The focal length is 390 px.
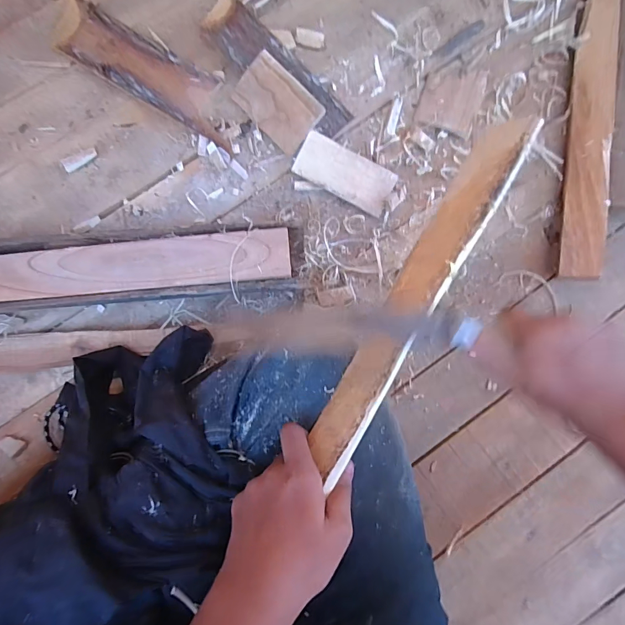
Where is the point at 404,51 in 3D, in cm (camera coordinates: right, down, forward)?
(13.0, -38.0, 62.5)

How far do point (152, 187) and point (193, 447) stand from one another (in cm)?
38.8

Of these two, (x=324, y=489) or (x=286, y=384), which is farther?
(x=286, y=384)

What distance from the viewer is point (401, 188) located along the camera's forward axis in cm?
57.0

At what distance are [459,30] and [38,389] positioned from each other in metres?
0.792

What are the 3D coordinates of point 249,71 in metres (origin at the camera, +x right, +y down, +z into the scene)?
(-0.092, -0.330, 0.564)

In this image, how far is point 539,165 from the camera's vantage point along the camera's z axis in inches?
23.83

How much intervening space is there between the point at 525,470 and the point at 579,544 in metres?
0.118

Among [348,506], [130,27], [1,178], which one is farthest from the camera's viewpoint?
[130,27]

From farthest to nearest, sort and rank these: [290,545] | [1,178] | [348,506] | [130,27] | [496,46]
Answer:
[496,46]
[130,27]
[1,178]
[348,506]
[290,545]

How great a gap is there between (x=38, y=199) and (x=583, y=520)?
85.8 cm

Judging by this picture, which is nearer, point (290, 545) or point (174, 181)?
point (290, 545)

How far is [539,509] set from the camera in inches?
20.85

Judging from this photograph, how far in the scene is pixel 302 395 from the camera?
333 millimetres

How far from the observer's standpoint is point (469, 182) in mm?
381

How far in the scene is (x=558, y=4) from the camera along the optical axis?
2.177 ft

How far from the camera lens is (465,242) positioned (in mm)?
344

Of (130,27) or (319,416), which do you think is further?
(130,27)

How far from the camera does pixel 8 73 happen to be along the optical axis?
55.1 cm

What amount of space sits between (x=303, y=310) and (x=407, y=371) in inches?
6.50

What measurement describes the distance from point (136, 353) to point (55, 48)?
0.454 m

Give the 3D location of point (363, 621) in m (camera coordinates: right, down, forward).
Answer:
(0.042, 0.267, 0.319)

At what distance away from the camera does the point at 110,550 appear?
11.64 inches
